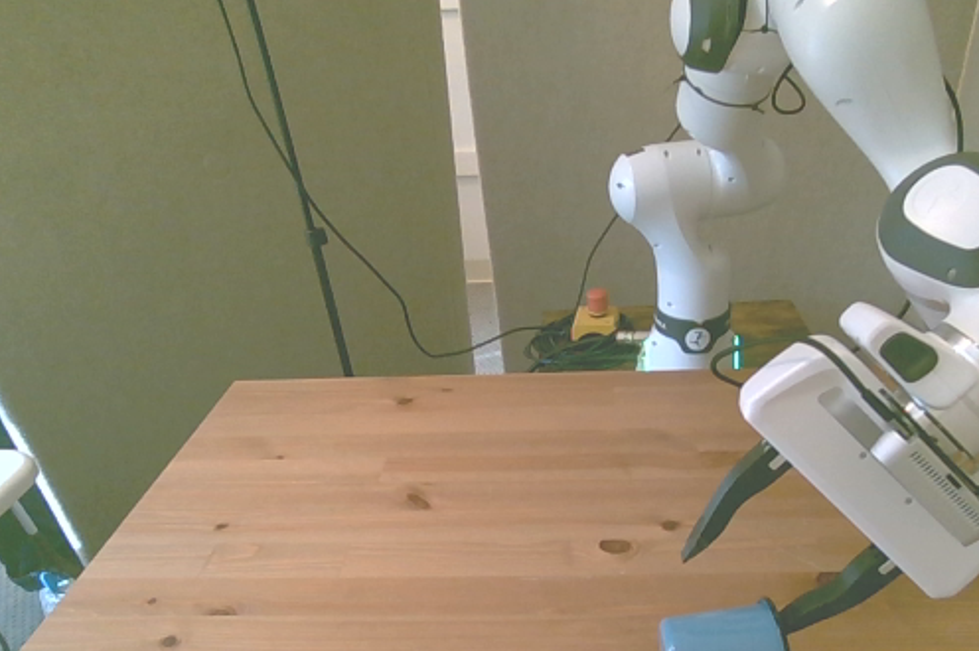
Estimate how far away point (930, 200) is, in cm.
48.9
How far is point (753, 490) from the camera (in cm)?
50.5
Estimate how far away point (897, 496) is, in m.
0.492
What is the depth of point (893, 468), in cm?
48.7
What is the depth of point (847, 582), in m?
0.521
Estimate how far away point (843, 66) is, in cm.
60.8
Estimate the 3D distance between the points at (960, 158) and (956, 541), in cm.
24.2
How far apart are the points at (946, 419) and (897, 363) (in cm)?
4.3
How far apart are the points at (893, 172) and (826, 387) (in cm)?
27.7
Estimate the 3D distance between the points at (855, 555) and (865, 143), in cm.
35.0
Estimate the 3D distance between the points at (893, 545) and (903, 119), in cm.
35.2
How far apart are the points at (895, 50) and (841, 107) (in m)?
0.055
